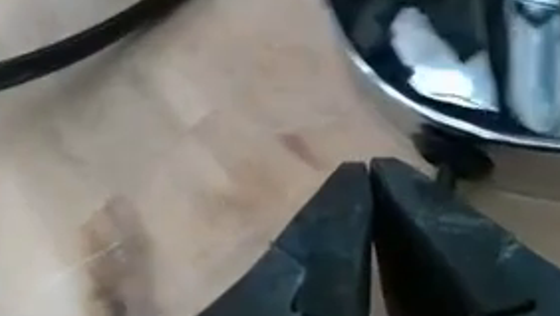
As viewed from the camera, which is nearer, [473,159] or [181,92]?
[473,159]

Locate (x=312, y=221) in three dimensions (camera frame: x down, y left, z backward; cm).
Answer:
(0.8, -0.4, -8.1)

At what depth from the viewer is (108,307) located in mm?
124

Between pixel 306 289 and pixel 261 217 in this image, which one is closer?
pixel 306 289

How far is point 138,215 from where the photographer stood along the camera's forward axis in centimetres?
13.0

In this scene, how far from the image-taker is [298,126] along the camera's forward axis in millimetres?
123

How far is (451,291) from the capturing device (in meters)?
0.070

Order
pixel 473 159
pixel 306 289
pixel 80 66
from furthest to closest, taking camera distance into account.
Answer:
pixel 80 66
pixel 473 159
pixel 306 289

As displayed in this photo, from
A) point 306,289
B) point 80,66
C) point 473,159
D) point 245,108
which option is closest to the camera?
point 306,289

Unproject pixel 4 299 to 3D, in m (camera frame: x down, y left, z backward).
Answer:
(0.027, 0.054, -0.135)

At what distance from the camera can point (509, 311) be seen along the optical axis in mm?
61

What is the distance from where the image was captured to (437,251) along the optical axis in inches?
2.89

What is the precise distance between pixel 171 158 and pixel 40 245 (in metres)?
0.032

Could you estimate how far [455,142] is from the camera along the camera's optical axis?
103mm

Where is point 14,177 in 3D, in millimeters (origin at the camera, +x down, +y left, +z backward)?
(4, 59, -149)

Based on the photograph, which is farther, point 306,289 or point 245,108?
point 245,108

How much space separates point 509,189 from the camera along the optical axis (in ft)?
0.342

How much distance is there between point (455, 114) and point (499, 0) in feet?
0.071

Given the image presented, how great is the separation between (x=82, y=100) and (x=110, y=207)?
0.031m

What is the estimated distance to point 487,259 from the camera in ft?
0.230

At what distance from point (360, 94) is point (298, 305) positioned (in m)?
0.063
